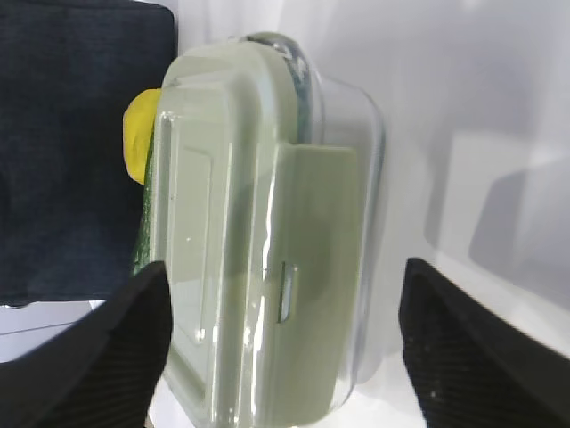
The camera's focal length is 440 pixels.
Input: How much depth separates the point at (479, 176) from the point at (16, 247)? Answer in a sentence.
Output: Along the viewing axis, the point at (16, 247) lies beyond the point at (479, 176) by 17.0 centimeters.
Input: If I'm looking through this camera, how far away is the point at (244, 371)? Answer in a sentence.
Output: The point at (244, 371) sits 13.6 centimeters from the camera.
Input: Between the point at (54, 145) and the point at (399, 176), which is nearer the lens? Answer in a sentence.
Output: Of the point at (399, 176) and the point at (54, 145), the one in front from the camera's view is the point at (399, 176).
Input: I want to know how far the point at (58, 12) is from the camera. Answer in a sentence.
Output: Measured from the camera, the point at (58, 12) is 29.7 centimeters away.
